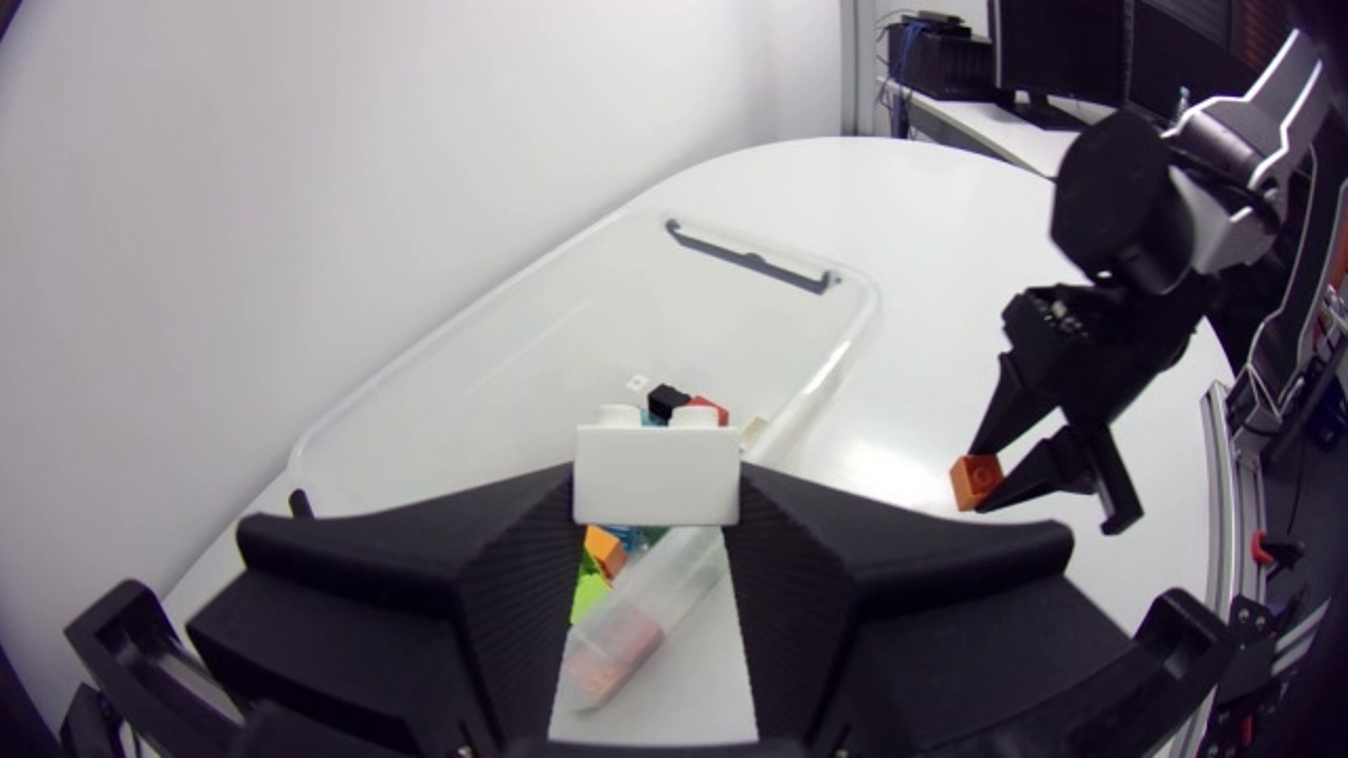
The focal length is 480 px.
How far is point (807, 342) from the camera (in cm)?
28.0
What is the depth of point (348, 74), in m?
0.354
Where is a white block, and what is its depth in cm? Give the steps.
Position in the image: (658, 472)
Edges: (573, 466), (738, 466)
Span in pixels = 738 - 573 = 165 px
Physical span ~ 3.3 cm
Depth = focal length * physical span / span in pixels = 480 * 3.3 / 165 = 9.6 cm
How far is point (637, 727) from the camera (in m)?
0.225
